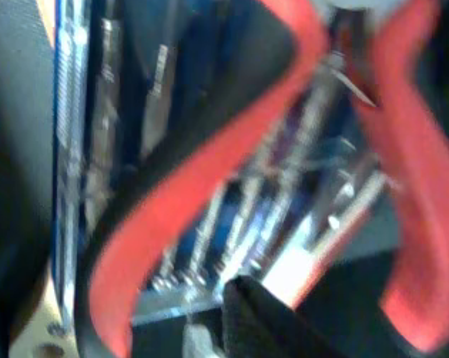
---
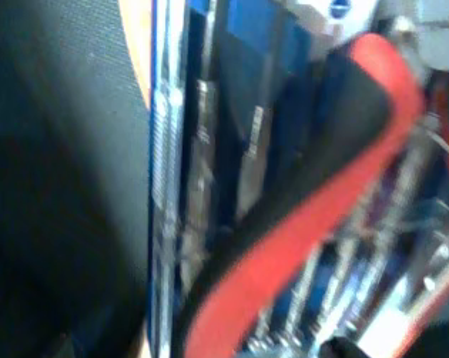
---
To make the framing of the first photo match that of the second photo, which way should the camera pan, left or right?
left
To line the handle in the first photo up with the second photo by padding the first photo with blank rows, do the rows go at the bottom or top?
top
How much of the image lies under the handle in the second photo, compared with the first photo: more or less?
less
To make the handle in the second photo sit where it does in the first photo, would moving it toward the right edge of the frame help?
no
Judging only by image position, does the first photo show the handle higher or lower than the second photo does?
higher
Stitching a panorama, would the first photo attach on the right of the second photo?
yes
